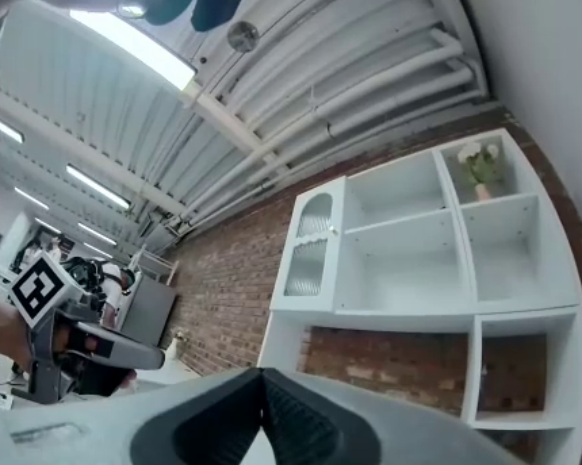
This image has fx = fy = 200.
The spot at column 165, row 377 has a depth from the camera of 92.3cm.
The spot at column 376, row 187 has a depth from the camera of 99.6cm.
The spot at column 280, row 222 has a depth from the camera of 177.4cm.
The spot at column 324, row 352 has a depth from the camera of 88.9cm.
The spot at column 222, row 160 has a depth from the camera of 237.9cm.
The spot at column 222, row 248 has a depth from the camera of 229.2cm.
